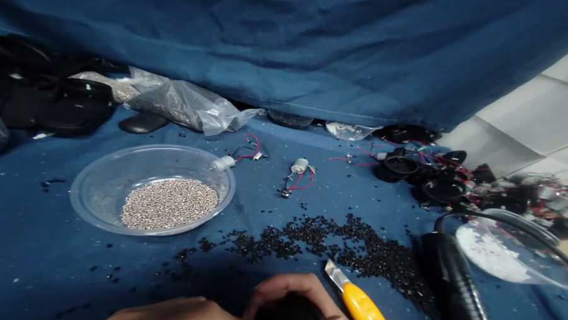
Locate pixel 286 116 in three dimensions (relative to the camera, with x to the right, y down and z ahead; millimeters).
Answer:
(5, -132, 490)

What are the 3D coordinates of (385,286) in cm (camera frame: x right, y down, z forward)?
(12.0, 19.9, 22.5)

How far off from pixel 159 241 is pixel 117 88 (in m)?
0.371

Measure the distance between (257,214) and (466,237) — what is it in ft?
1.110

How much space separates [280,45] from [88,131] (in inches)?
14.09

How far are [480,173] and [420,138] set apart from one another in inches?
7.76

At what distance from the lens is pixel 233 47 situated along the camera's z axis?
0.373 metres

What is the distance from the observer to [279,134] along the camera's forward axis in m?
0.446

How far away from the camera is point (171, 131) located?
34.7 centimetres

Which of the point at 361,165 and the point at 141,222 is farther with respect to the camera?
the point at 361,165

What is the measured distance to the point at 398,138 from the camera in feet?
1.863

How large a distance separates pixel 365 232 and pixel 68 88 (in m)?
0.514

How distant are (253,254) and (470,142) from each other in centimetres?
66.8

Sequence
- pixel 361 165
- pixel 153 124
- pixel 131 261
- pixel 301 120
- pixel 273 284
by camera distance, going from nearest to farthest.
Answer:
pixel 273 284 → pixel 131 261 → pixel 153 124 → pixel 361 165 → pixel 301 120

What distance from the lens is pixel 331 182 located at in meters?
0.358

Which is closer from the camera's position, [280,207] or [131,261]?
[131,261]

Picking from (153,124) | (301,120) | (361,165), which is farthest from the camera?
(301,120)

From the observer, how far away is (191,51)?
1.195ft

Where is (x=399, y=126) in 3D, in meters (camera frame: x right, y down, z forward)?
(0.308, -0.115, 0.590)

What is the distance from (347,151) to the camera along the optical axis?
18.41 inches

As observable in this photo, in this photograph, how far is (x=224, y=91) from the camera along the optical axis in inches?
15.80

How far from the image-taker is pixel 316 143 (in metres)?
0.455
